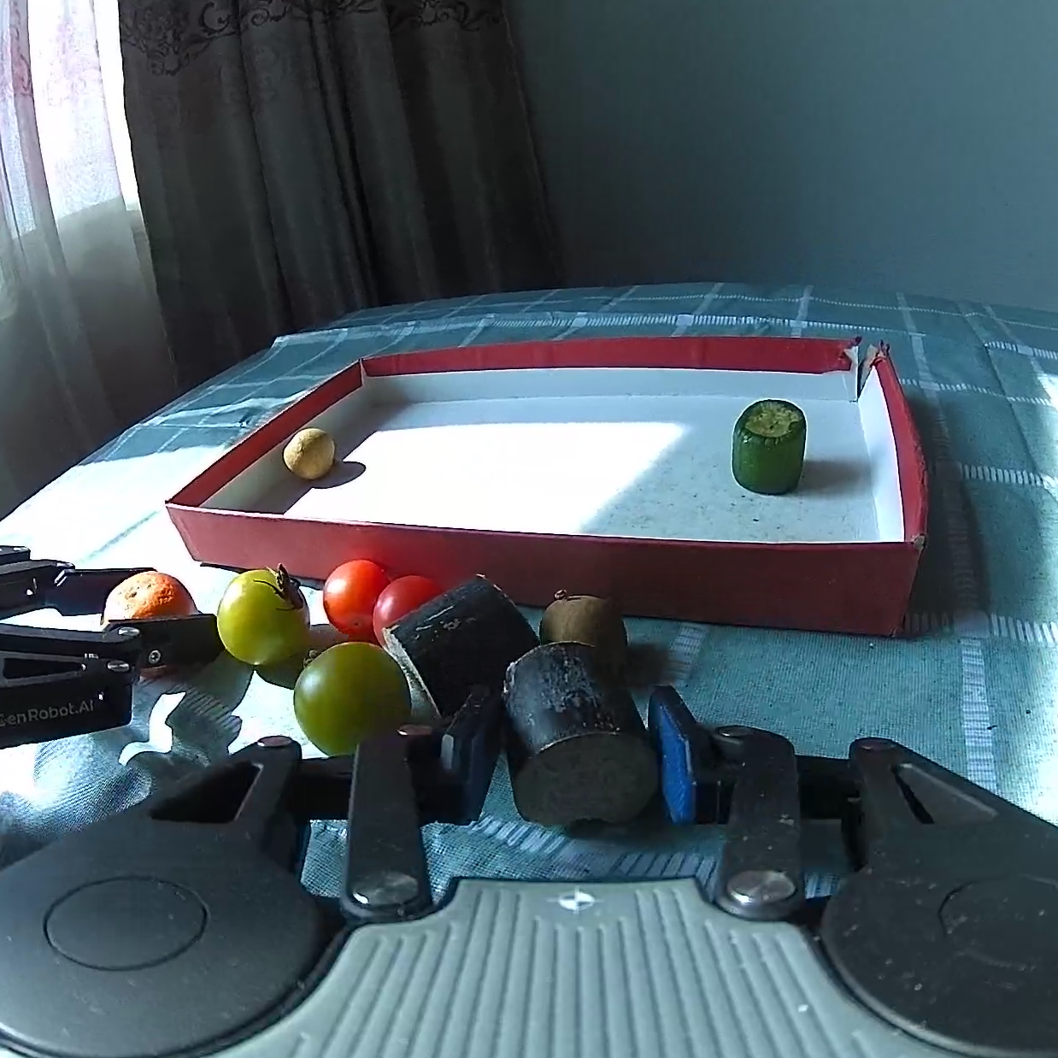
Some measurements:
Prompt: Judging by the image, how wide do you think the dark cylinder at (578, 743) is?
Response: 2.8 cm

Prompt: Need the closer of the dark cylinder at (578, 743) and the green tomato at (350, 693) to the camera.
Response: the dark cylinder

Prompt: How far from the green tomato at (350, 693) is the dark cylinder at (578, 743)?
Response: 7.4 cm

